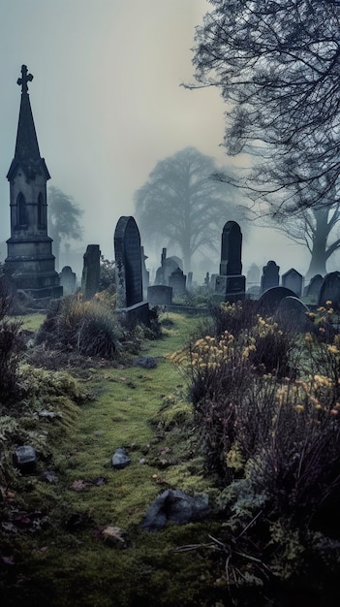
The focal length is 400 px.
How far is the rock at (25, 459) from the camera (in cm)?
371.7
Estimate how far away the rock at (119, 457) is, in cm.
402.0
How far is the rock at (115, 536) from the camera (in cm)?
281.2
